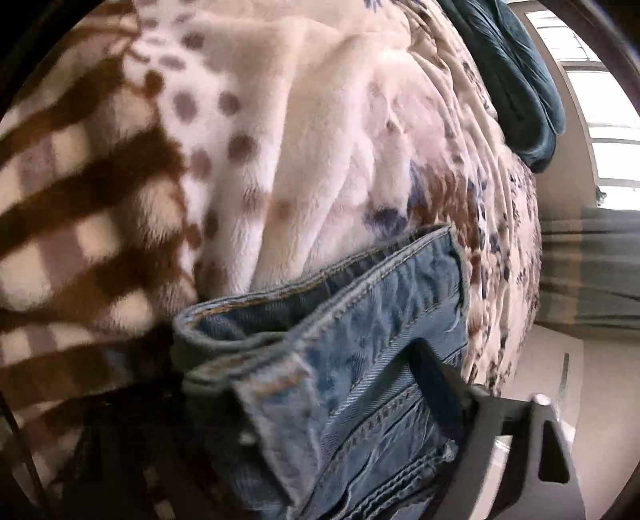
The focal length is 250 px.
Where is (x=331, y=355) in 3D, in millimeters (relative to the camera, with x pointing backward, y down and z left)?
(-77, 28, -3)

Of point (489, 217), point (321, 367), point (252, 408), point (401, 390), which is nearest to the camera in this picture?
point (252, 408)

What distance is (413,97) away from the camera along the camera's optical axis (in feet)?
0.465

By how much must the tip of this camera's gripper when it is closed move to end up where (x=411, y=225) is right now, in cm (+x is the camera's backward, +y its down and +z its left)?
(-1.5, -6.5, -5.7)

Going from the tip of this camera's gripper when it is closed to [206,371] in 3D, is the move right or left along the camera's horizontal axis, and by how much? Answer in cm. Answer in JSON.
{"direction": "left", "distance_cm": 3.1}

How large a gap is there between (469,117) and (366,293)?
30.5cm

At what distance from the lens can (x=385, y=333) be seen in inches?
3.73

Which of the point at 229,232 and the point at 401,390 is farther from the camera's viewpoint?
the point at 401,390

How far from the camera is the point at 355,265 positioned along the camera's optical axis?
10.6 cm

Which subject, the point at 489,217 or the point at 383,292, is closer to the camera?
the point at 383,292

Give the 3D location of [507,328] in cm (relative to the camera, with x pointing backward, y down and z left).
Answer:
(-41.1, 12.4, -40.9)

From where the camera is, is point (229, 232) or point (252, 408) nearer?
point (252, 408)

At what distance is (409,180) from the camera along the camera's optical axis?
5.57 inches

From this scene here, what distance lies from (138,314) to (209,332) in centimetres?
2.6

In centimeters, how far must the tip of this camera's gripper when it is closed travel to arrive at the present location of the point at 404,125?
14.4

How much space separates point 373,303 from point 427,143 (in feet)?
0.463

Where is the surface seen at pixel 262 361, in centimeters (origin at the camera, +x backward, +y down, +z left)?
(-6.3, 2.5, 1.6)

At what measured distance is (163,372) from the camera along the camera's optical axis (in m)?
0.066

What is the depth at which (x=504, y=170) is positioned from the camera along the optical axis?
322mm

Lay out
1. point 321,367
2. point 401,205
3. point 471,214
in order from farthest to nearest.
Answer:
point 471,214 > point 401,205 > point 321,367

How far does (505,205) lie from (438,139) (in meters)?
0.257

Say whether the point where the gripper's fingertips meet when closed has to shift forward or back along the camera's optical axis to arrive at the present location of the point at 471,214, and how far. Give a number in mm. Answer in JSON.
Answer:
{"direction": "forward", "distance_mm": 86}

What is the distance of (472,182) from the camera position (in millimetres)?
215

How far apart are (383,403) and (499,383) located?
0.695m

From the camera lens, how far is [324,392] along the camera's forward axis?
75 mm

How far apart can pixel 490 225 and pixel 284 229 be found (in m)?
0.301

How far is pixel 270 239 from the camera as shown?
0.091 meters
